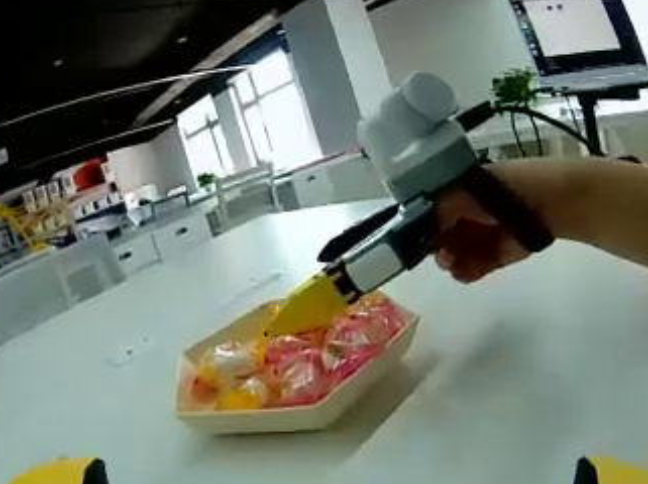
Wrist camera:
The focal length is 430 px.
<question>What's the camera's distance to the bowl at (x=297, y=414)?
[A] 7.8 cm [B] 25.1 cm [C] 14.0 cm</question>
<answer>B</answer>
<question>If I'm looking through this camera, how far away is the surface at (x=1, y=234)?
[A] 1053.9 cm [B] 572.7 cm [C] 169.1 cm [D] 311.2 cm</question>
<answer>B</answer>
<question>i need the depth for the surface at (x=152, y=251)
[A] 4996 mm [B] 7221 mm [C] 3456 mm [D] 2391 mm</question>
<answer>D</answer>
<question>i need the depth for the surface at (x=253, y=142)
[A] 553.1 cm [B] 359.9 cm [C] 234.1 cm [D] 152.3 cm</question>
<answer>A</answer>
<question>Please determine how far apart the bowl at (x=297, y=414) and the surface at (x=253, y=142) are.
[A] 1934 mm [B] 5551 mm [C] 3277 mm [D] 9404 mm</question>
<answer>B</answer>
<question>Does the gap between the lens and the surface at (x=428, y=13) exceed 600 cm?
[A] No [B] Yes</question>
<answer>A</answer>
